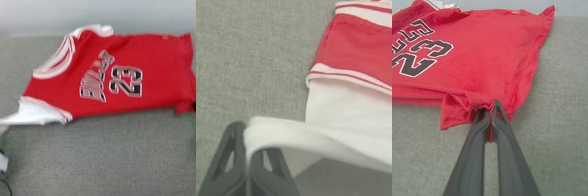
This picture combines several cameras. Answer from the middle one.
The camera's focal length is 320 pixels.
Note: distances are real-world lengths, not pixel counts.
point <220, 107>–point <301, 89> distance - 5.1 centimetres
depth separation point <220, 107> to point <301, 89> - 2.8 centimetres
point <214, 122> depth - 15.0 centimetres
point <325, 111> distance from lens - 17.7 centimetres
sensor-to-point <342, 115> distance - 17.7 centimetres
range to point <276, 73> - 18.6 centimetres
